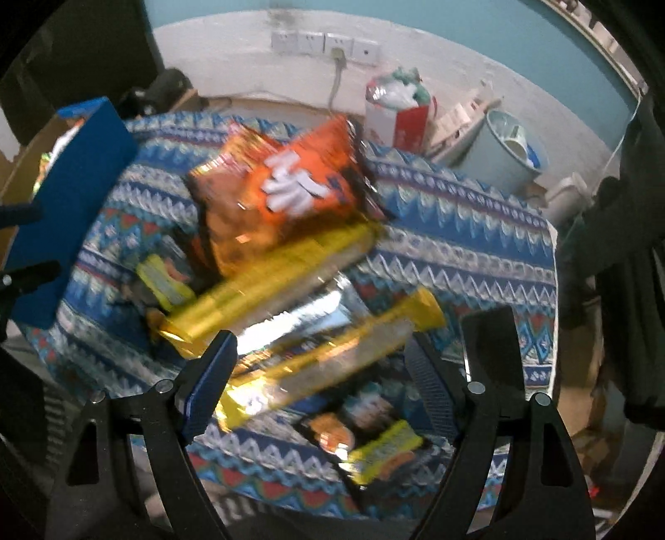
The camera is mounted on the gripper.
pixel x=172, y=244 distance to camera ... 8.5 in
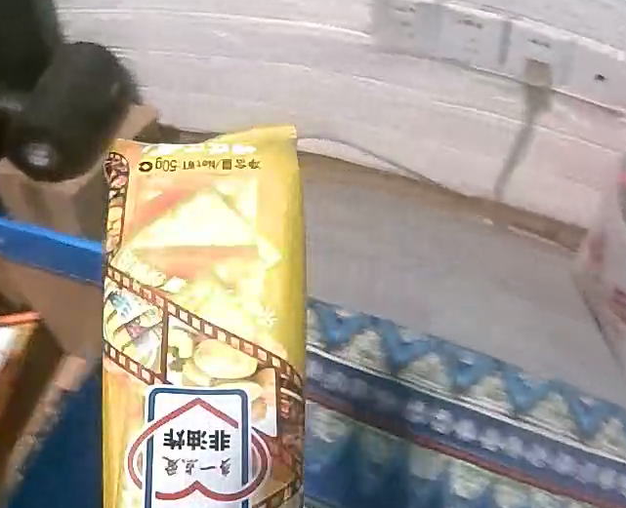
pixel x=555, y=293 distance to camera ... 33.1 in
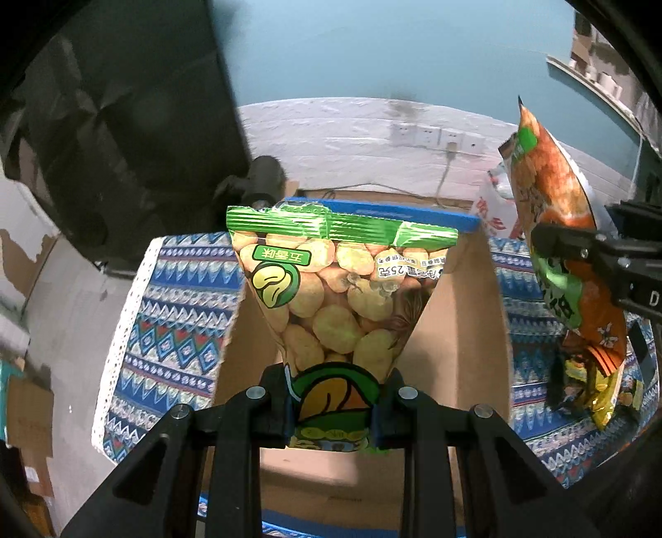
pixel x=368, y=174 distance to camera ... 34.6 in
